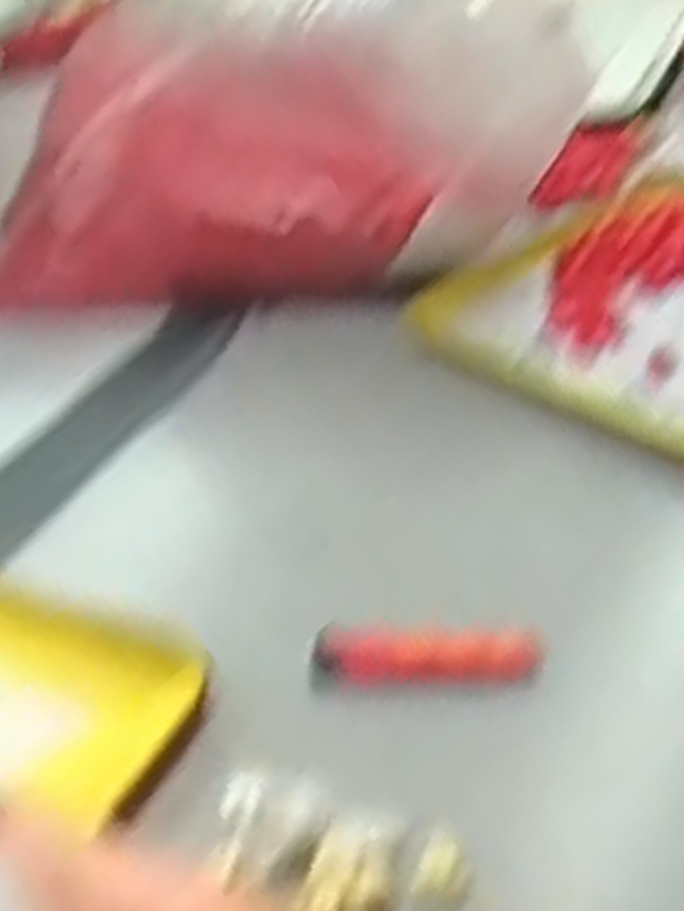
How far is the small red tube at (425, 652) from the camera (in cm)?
54.1
